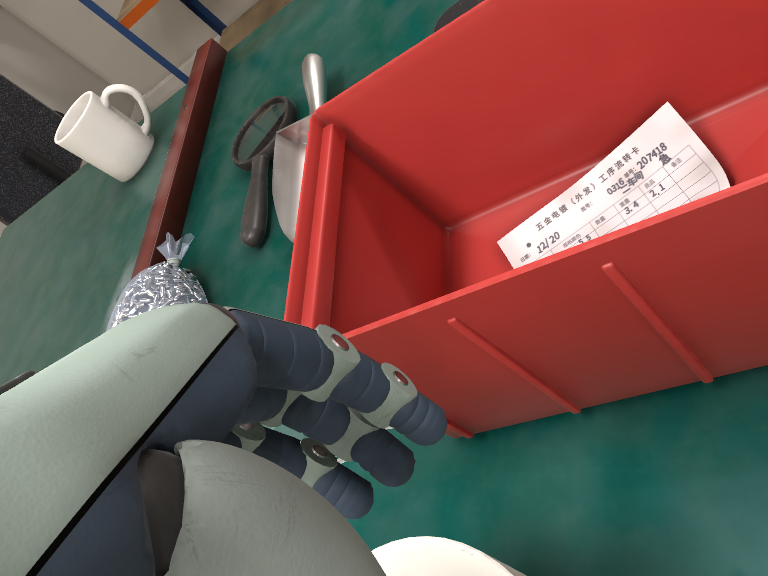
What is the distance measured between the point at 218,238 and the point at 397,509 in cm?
36.4

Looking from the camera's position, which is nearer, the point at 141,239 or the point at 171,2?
the point at 141,239

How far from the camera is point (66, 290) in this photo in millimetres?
834

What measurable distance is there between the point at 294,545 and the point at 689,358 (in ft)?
0.716

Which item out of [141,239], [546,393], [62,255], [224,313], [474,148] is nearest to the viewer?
[224,313]

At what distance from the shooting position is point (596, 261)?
0.667 feet

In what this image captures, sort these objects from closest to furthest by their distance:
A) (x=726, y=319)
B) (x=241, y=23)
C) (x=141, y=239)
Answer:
(x=726, y=319) < (x=141, y=239) < (x=241, y=23)

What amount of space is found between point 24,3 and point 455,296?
3344 mm

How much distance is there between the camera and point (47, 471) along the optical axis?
6.5cm

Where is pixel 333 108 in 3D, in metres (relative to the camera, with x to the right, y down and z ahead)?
(-0.027, -0.095, 0.345)

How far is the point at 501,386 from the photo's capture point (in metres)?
0.287

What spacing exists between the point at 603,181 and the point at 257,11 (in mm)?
2755

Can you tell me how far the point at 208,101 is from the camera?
2.582 ft

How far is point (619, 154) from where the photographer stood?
336 millimetres

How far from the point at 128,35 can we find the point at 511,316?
8.653 ft

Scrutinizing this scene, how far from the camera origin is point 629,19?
0.966 feet

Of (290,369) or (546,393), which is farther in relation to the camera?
(546,393)

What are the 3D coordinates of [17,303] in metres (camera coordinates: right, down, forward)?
(-0.527, 0.022, 0.939)

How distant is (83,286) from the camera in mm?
802

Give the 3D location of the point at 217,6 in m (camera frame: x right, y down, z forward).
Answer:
(-0.729, -1.232, 2.857)

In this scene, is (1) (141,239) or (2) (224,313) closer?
(2) (224,313)

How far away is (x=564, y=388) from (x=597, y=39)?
0.531 ft

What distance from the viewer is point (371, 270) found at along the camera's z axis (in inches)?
13.42
